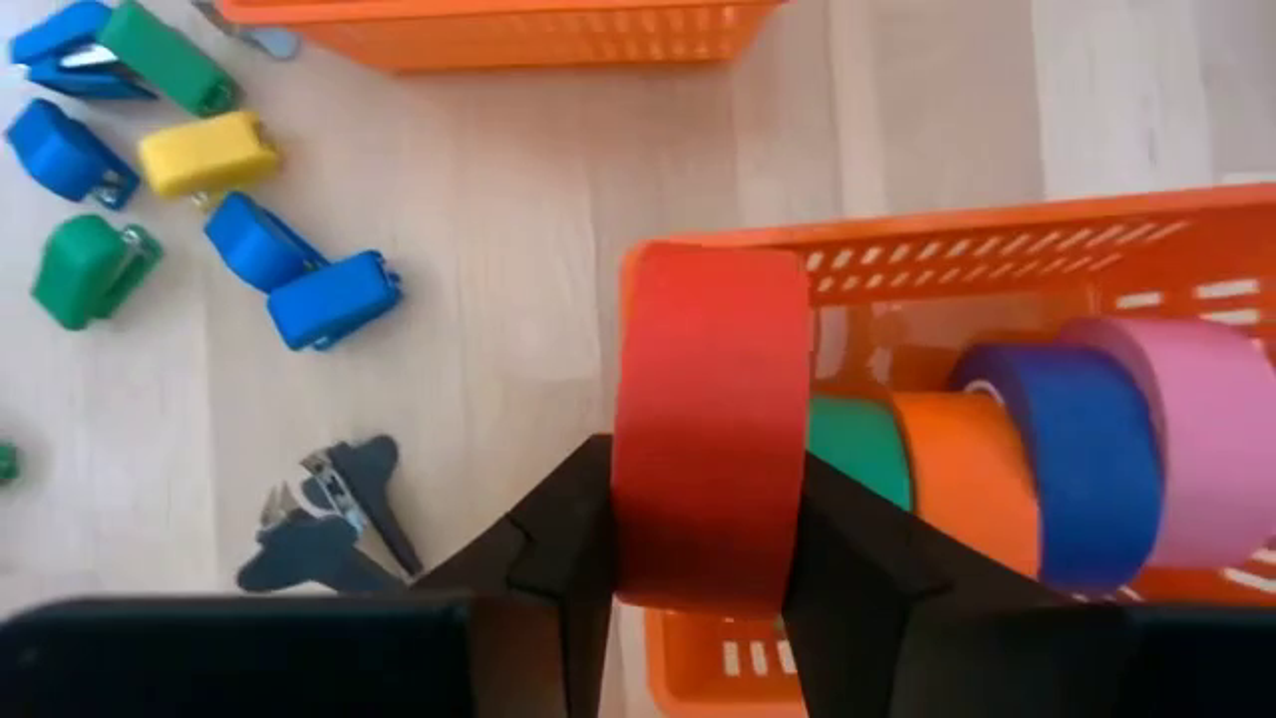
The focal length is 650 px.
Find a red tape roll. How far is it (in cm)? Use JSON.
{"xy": [708, 417], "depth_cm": 8.1}
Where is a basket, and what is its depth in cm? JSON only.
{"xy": [1119, 236], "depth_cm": 15.4}
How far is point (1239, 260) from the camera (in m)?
0.155
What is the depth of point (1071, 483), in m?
0.138
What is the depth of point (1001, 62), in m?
0.199
